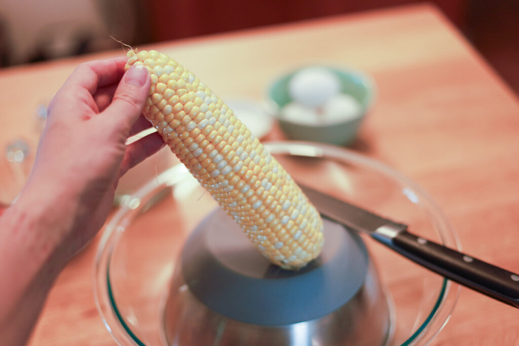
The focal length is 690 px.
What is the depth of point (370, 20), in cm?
93.6
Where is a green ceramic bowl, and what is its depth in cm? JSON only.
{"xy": [327, 129], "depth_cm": 69.4}
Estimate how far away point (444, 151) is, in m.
0.706
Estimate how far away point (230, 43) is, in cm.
90.2
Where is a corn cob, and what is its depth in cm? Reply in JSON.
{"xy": [231, 164], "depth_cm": 46.2}
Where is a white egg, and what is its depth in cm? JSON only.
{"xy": [313, 86], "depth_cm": 72.3}
